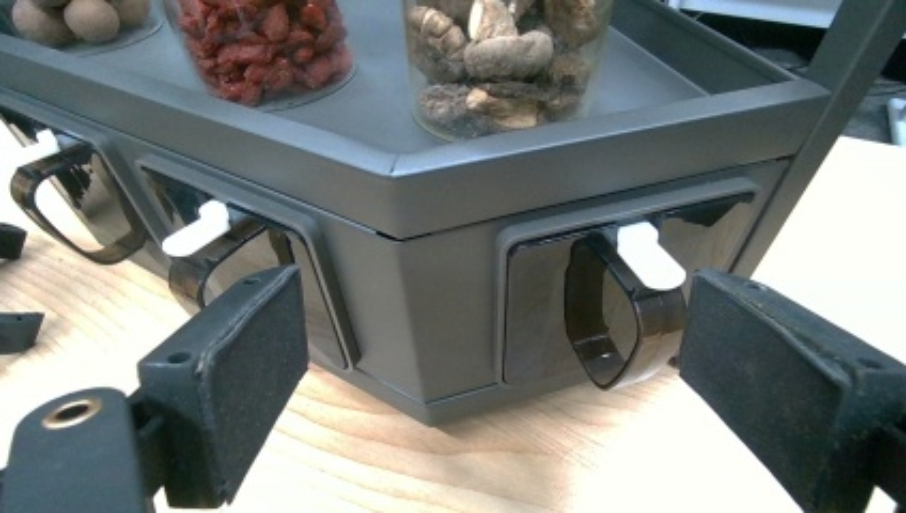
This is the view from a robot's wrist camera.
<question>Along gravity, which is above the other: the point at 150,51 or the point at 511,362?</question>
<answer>the point at 150,51</answer>
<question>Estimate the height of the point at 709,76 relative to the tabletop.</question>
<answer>around 13.4 centimetres</answer>
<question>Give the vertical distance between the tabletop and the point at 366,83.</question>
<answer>around 12.9 centimetres</answer>
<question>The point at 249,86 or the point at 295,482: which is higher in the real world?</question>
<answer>the point at 249,86</answer>
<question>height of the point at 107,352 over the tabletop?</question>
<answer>around 0.0 centimetres</answer>
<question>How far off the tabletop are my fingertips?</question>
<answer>around 12.9 centimetres</answer>
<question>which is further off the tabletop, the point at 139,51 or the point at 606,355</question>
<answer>the point at 139,51</answer>
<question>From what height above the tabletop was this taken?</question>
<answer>around 21.7 centimetres</answer>
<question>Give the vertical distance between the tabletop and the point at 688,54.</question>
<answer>around 13.6 centimetres</answer>
